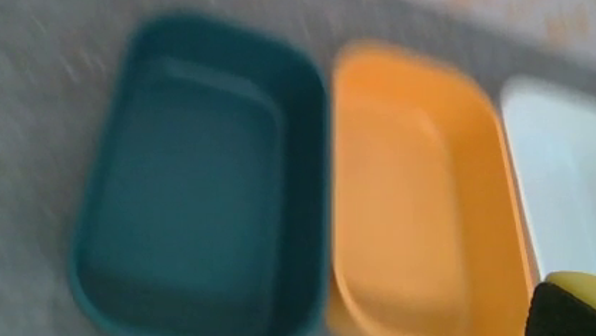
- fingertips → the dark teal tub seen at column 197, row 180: 34.7 cm
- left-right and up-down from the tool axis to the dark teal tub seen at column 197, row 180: left by 4.5 cm and down by 18.2 cm
